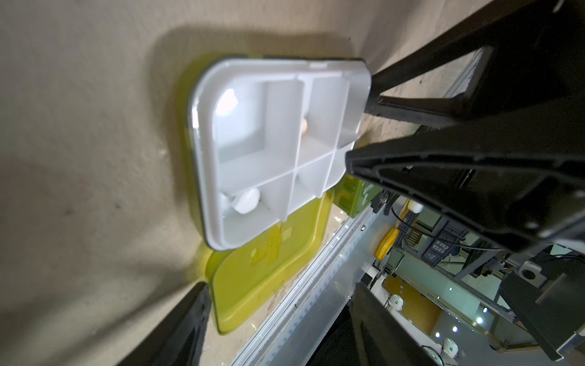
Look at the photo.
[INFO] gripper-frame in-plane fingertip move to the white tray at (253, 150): left 1 cm and up 6 cm
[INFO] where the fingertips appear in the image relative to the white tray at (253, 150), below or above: below
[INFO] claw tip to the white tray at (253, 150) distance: 6 cm
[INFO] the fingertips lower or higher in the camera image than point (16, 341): higher
